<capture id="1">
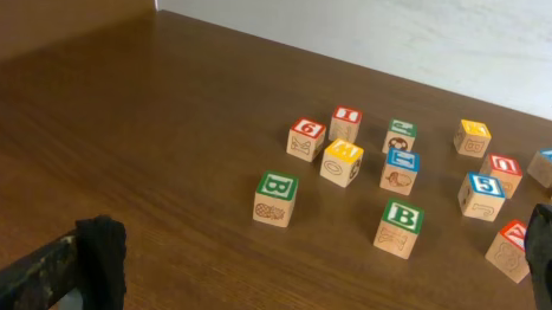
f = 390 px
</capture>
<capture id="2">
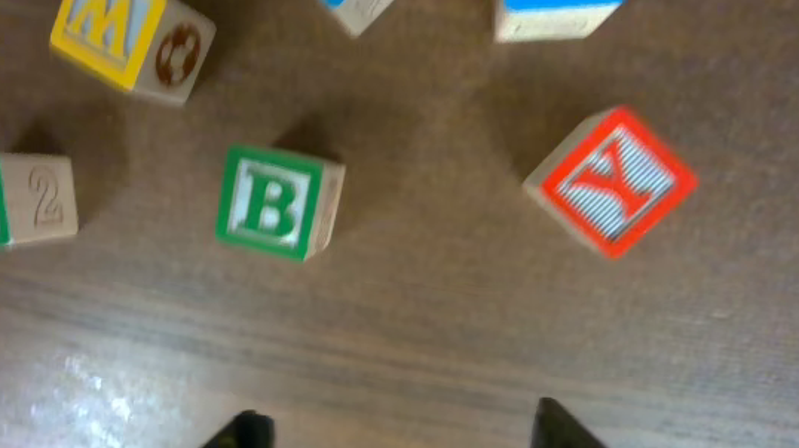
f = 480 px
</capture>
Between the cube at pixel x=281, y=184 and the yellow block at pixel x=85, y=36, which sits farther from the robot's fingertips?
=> yellow block
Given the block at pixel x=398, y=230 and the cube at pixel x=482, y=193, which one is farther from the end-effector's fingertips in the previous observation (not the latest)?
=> cube
